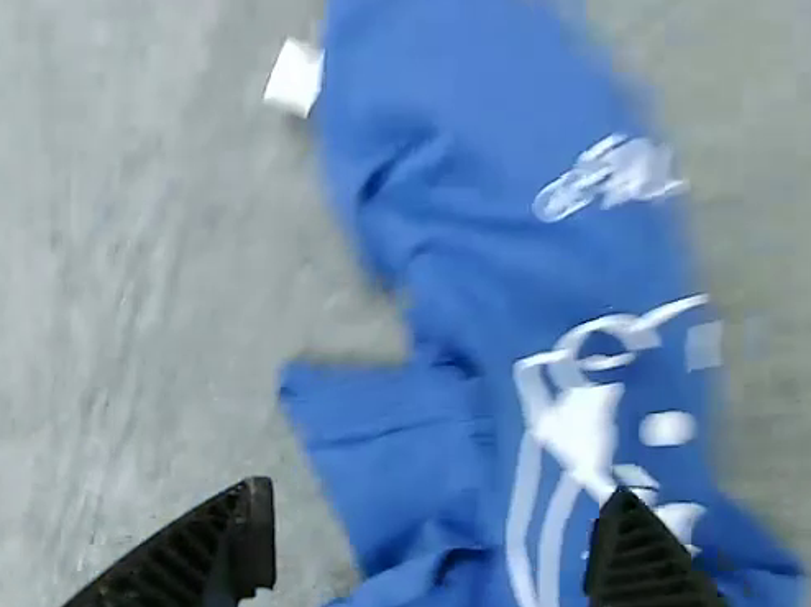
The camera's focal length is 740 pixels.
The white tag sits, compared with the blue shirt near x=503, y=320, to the left in the photo.
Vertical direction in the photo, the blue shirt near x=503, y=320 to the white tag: up.
